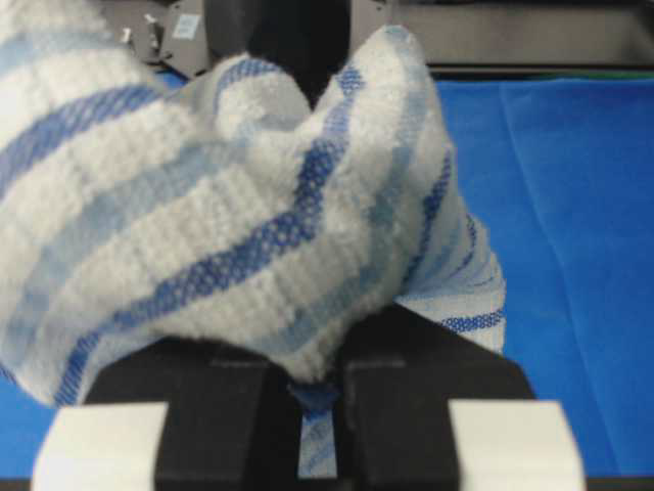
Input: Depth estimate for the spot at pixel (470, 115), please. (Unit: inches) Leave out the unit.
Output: 21.5
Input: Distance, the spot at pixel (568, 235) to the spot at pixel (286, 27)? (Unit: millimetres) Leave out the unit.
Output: 266
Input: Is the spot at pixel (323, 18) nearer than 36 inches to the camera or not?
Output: yes
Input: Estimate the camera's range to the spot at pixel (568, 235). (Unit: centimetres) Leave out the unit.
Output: 46.6
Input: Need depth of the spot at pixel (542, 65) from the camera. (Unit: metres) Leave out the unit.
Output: 0.585
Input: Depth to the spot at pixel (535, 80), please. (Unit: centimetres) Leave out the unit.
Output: 58.1
